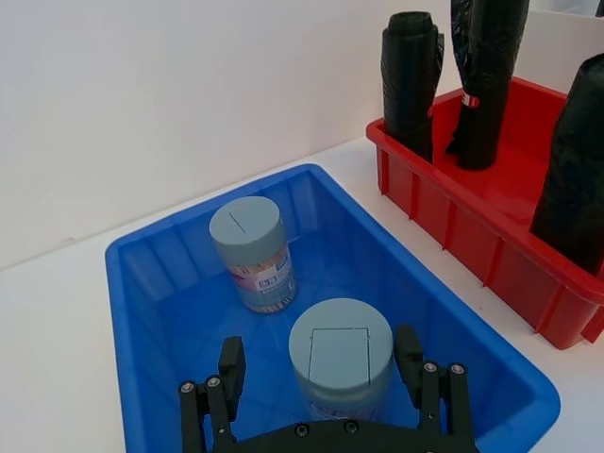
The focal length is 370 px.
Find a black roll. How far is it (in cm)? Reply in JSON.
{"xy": [411, 41], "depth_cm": 27.3}
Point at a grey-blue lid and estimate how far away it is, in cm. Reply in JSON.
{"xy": [246, 226], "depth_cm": 24.4}
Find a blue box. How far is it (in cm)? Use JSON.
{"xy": [176, 306], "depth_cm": 30.6}
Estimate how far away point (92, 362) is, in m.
0.288
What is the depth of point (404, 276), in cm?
22.4
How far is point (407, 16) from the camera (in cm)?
27.7
